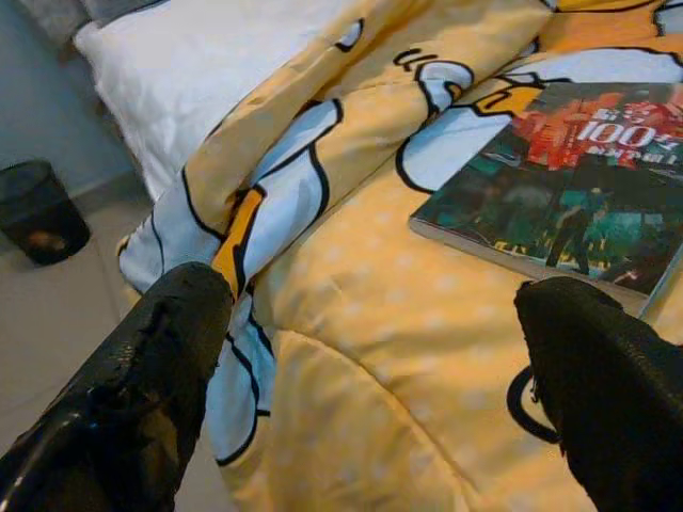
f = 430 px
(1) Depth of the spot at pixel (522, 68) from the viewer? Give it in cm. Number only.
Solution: 41.6
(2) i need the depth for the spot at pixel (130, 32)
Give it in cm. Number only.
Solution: 98.4
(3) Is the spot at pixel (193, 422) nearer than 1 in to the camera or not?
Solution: No
